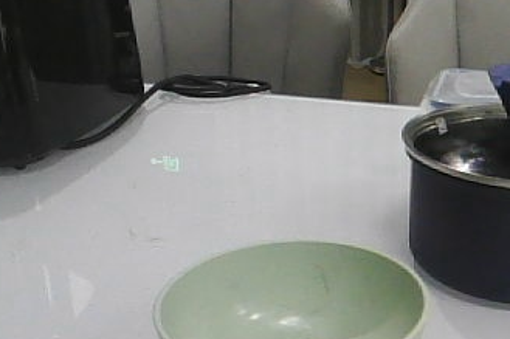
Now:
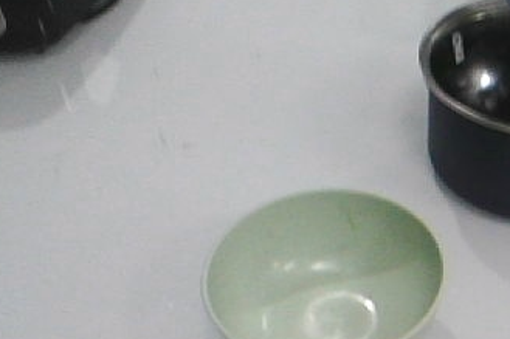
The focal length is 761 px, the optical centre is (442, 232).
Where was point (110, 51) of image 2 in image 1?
[91, 170]
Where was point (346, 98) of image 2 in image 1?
[326, 208]
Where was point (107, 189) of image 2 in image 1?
[63, 270]
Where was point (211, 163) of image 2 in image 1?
[179, 252]
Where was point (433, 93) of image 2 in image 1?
[415, 165]
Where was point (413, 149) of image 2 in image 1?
[393, 247]
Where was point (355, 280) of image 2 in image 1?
out of view
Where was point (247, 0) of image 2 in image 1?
[234, 141]
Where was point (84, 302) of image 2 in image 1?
out of view
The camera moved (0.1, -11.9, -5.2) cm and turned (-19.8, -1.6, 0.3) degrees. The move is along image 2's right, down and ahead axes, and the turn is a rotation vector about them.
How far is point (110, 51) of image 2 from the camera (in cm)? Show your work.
Match in image 1: (91, 170)
Lens distortion: small
Without the rotation = (91, 170) rotated by (19.8, 1.6, -0.3) degrees = (84, -109)
Parallax in y = -109 - 51 = -160 px
Pixels from centre = -109 - 232 = -341 px
Depth = (focal length * move down - pixels from centre * move ahead) / parallax = (761 * (-11.9) - (-341) * (-5.2)) / (-160) = (-9055.9 - 1773.2) / (-160) = -10829.1 / (-160) = 67.7 cm
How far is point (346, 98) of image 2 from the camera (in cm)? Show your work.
Match in image 1: (326, 208)
Lens distortion: small
Without the rotation = (326, 208) rotated by (19.8, 1.6, -0.3) degrees = (339, -68)
Parallax in y = -68 - 98 = -166 px
Pixels from centre = -68 - 232 = -300 px
Depth = (focal length * move down - pixels from centre * move ahead) / parallax = (761 * (-11.9) - (-300) * (-5.2)) / (-166) = (-9055.9 - 1560) / (-166) = -10615.9 / (-166) = 64.0 cm
